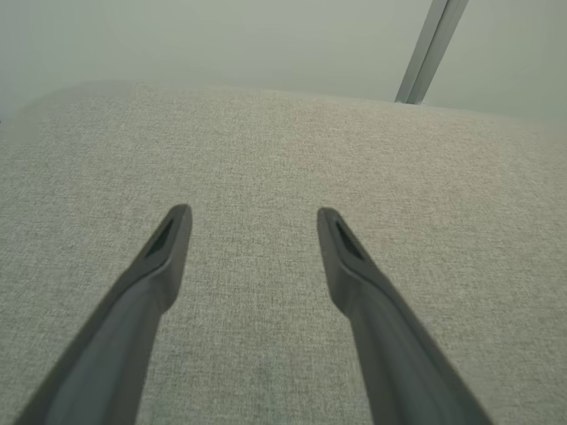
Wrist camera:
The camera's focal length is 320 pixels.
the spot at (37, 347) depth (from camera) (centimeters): 14
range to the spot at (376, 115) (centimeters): 36
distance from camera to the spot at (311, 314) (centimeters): 18
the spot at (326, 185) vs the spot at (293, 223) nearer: spot at (293, 223)
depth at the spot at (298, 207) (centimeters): 23
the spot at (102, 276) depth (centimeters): 17
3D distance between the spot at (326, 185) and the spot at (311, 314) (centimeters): 11
